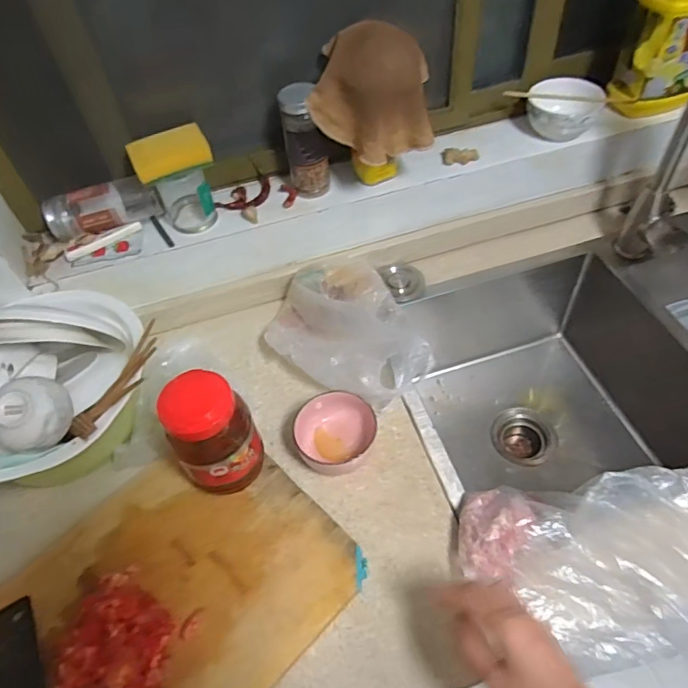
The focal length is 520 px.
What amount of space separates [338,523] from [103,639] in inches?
10.58

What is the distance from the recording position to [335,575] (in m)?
0.571

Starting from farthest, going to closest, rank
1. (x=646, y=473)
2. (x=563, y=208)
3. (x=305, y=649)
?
(x=563, y=208), (x=646, y=473), (x=305, y=649)

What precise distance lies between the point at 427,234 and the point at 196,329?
0.409 metres

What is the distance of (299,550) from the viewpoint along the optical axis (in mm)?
589

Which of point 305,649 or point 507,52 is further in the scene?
point 507,52

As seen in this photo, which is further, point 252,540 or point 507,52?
point 507,52

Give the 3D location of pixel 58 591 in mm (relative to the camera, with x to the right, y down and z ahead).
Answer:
(-314, 273, 570)

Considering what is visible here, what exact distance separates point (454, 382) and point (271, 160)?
1.691 feet

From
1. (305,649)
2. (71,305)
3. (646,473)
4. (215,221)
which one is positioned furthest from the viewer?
(215,221)

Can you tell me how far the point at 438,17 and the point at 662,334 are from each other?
579 millimetres

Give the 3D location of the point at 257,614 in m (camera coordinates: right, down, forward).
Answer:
(-0.092, 0.288, 0.553)

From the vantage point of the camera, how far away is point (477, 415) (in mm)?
940

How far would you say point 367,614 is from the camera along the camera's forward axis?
21.93 inches

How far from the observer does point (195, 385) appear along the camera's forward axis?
21.43 inches

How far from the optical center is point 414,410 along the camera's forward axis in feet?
2.336

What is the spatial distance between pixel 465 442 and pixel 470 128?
0.537 metres

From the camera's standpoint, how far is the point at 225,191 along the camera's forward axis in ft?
2.646

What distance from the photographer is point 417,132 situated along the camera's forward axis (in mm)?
693

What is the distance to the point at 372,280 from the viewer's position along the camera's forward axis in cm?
77.7

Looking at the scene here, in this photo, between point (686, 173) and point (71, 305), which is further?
point (686, 173)

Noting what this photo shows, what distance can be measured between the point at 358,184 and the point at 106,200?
0.380m

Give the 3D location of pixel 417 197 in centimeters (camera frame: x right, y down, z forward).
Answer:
(11.8, -23.5, 83.3)
